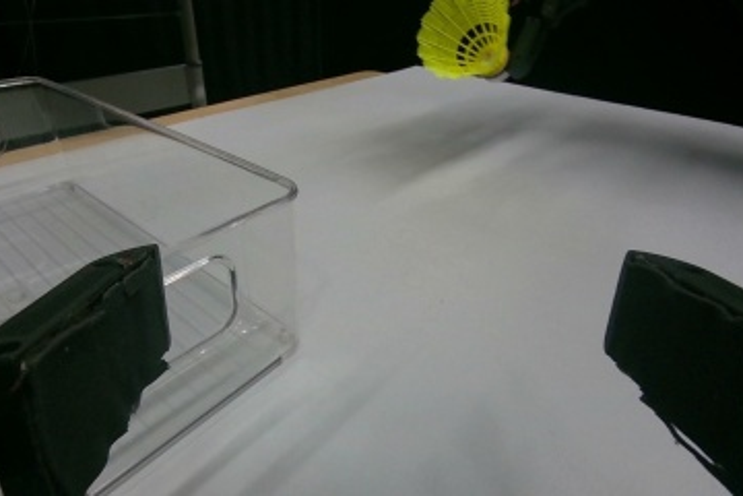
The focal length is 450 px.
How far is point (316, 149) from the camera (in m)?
0.402
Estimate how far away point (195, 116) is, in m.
0.485
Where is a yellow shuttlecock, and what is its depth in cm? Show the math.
Location: (465, 25)
Edge pixels: (417, 39), (506, 39)
Apparent size = 506 − 417 = 89 px
Actual size ≈ 6.0 cm
Depth = focal length × actual size ÷ apparent size = 450 × 6.0 ÷ 89 = 30.3 cm
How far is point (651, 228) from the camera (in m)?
0.306
